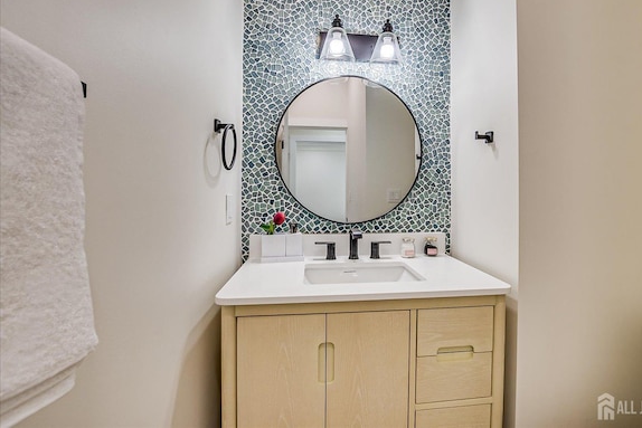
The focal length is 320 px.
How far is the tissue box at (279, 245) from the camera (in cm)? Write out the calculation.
Edge pixels: (261, 248), (303, 247)
Physical size ≈ 21.2 cm
Size in pixels = √((303 − 261)² + (248 − 247)²) = 42 px
Depth = focal length × physical size / size in pixels = 320 × 21.2 / 42 = 161.5 cm
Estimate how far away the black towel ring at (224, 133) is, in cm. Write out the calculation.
Edge pixels: (217, 119), (230, 170)
Physical size ≈ 20.9 cm
Size in pixels = √((230 − 217)² + (170 − 119)²) = 53 px
Depth = focal length × physical size / size in pixels = 320 × 20.9 / 53 = 126.2 cm
